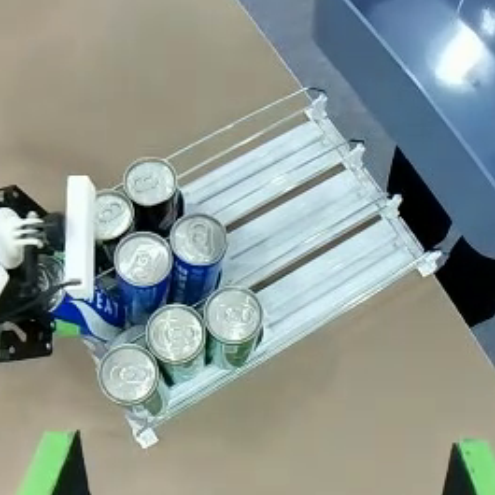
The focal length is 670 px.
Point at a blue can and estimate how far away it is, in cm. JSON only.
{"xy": [200, 238], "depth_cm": 59.9}
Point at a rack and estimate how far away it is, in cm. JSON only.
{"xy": [320, 240], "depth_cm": 74.9}
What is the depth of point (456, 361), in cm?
72.1
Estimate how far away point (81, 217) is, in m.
0.416
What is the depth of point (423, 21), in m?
0.579
